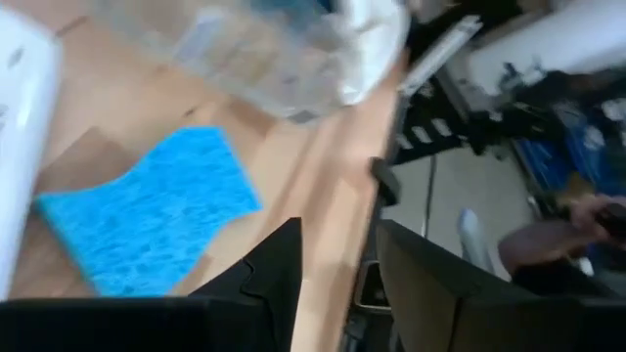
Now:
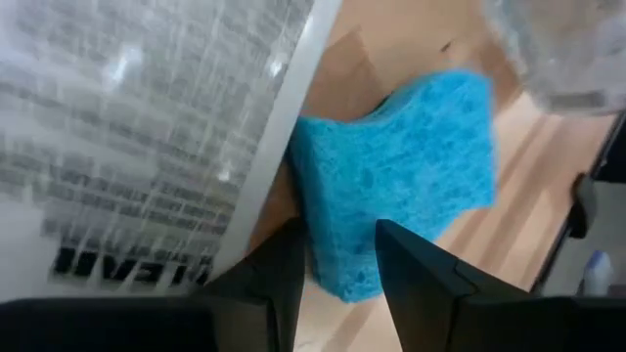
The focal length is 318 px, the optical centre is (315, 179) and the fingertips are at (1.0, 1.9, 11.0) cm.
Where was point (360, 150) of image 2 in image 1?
[98, 204]
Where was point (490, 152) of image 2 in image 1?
[241, 173]
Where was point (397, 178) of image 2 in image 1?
[145, 213]
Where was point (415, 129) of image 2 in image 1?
[152, 177]
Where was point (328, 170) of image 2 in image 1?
[68, 225]
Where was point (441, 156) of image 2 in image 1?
[189, 188]
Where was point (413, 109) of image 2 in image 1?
[145, 164]
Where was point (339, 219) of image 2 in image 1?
[91, 253]
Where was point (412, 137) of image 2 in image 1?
[151, 183]
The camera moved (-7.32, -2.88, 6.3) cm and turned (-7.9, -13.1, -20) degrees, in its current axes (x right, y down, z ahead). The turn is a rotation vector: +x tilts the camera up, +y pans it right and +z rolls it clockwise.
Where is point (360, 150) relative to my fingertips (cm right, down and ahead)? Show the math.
Match in image 1: (98, 204)
Lens distortion: small
Corrected for the turn = (98, 204) rotated by (7.9, 13.1, 20) degrees = (200, 104)
Shift in x = 200 - 360 = -160 px
Pixels from centre = 200 - 315 = -115 px
Depth = (focal length · move right - pixels from centre · move ahead) / shift = (318 · (-7.32) - (-115) · 6.3) / (-160) = (-2327.76 - (-724.5)) / (-160) = -1603.26 / (-160) = 10.0 cm
Right of the camera = (x - centre x) · depth / focal length = (360 - 315) · 10.0 / 318 = 1.4 cm
Down from the camera = (y - centre y) · depth / focal length = (150 - 179) · 10.0 / 318 = -0.9 cm
Offset = (right, down, depth) - fingertips = (1.4, -0.9, 10.0) - (1.0, 1.9, 11.0) = (0.4, -2.8, -1.0) cm
Between the fingers? no
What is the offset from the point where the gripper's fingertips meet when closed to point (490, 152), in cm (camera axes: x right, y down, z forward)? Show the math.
Match in image 1: (241, 173)
Lens distortion: small
Corrected for the turn = (241, 173) rotated by (7.9, 13.1, 20) degrees = (327, 118)
Shift in x = 327 - 490 = -163 px
Pixels from centre = 327 - 315 = 12 px
Depth = (focal length · move right - pixels from centre · move ahead) / shift = (318 · (-7.32) - 12 · 6.3) / (-163) = (-2327.76 - 75.6) / (-163) = -2403.36 / (-163) = 14.7 cm
Right of the camera = (x - centre x) · depth / focal length = (490 - 315) · 14.7 / 318 = 8.1 cm
Down from the camera = (y - centre y) · depth / focal length = (152 - 179) · 14.7 / 318 = -1.2 cm
Offset = (right, down, depth) - fingertips = (8.1, -1.2, 14.7) - (1.0, 1.9, 11.0) = (7.1, -3.1, 3.7) cm
Between the fingers? no
